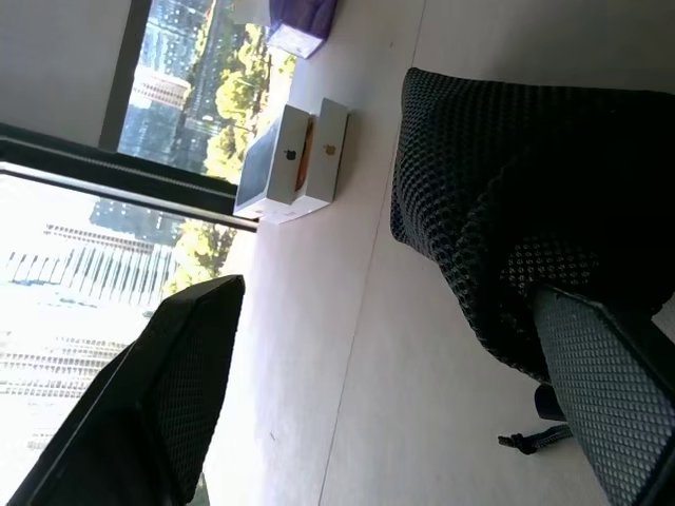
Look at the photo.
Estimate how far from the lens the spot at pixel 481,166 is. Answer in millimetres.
123
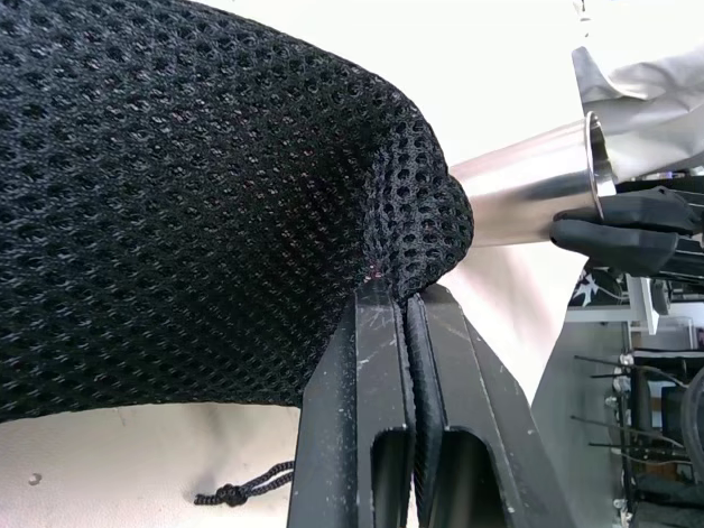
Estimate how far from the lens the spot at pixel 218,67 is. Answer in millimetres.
80
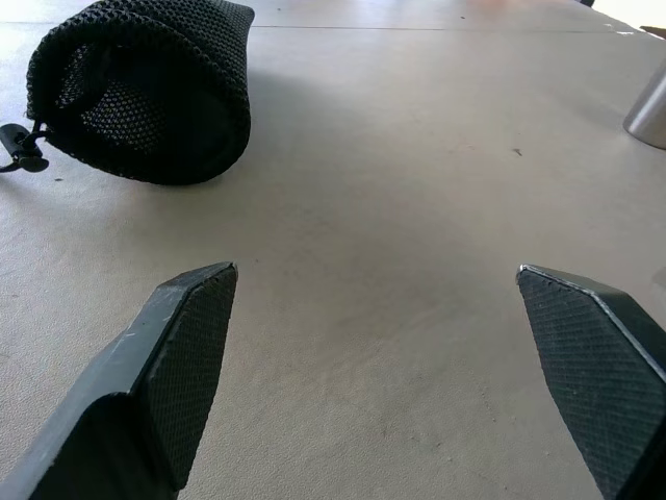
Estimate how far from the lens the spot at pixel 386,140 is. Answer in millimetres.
249
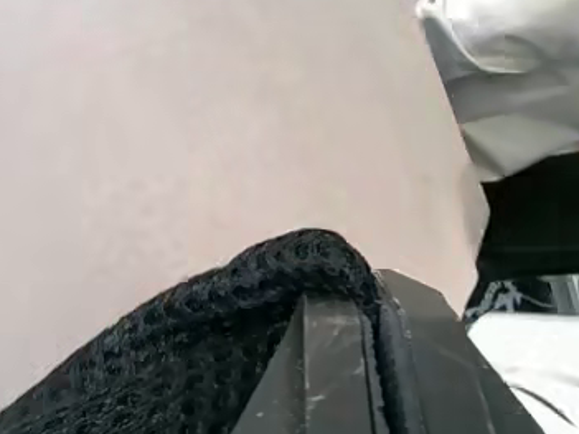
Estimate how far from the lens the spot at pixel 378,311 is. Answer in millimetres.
83
